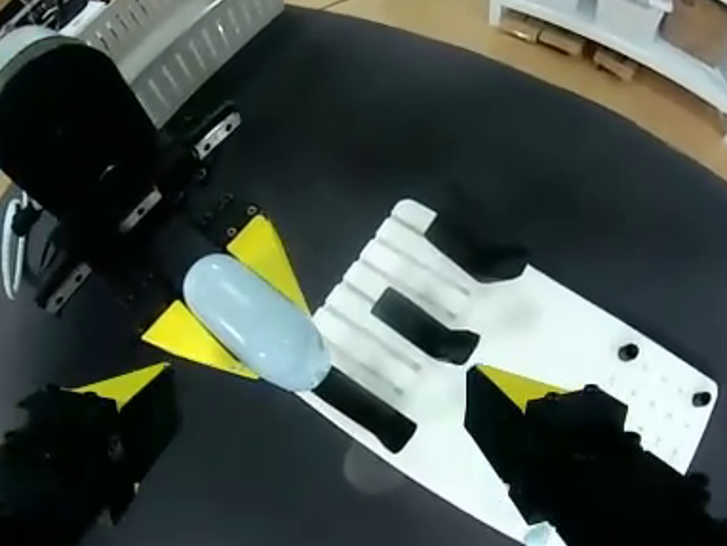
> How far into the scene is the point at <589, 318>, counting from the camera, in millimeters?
242
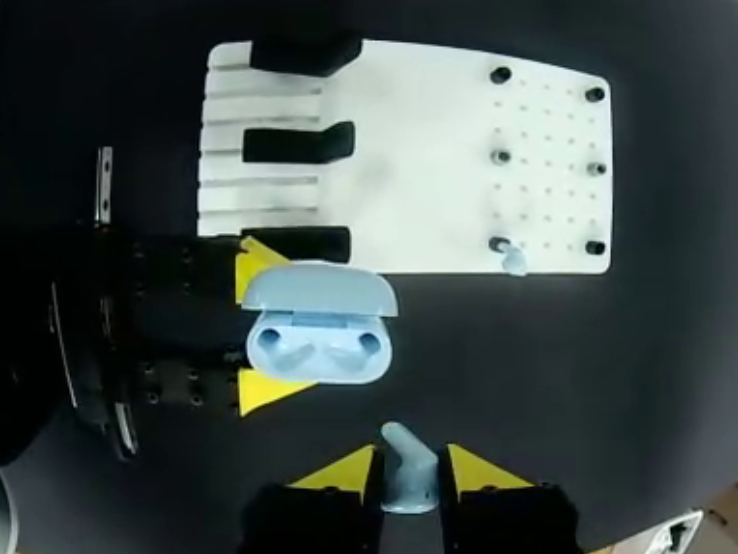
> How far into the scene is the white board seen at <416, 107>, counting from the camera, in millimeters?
252
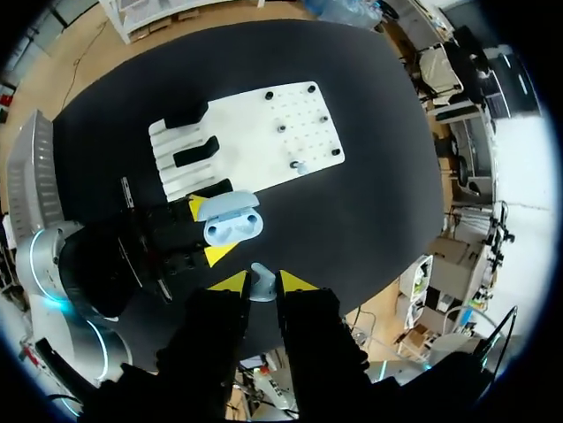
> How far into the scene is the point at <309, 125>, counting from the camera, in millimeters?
284
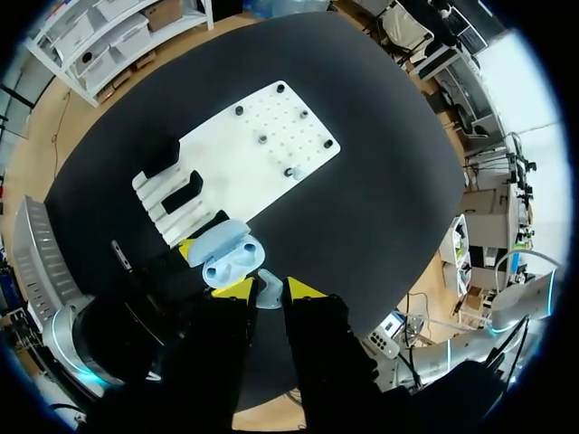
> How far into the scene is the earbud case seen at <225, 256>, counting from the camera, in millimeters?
128
